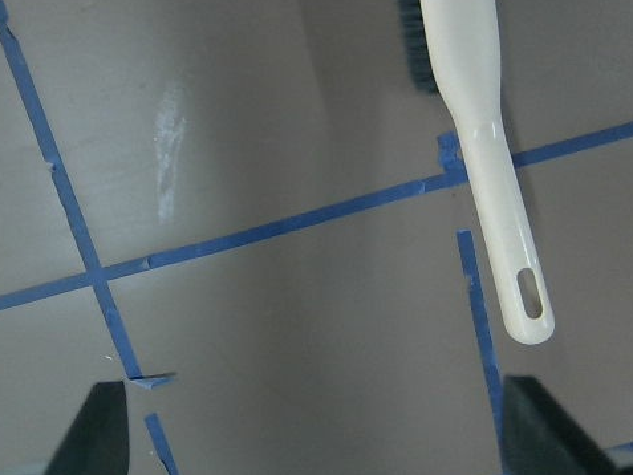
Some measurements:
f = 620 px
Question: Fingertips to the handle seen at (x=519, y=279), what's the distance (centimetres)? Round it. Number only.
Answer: 21

